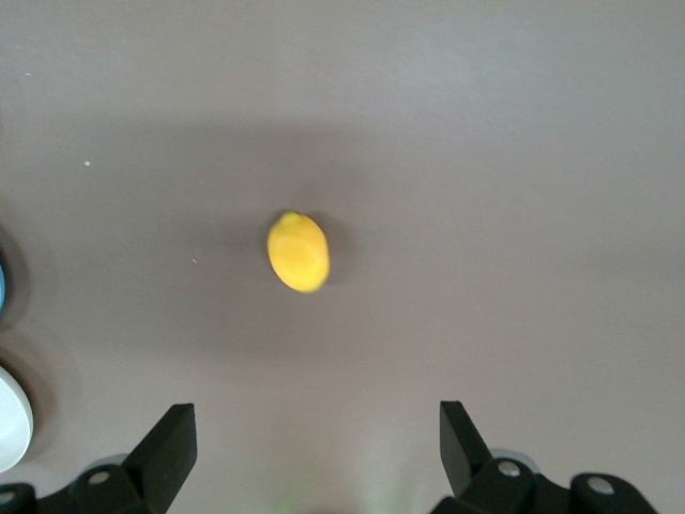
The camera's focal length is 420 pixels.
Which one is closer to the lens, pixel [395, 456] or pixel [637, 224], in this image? pixel [637, 224]
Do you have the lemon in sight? yes
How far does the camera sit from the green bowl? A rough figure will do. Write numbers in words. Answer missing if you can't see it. missing
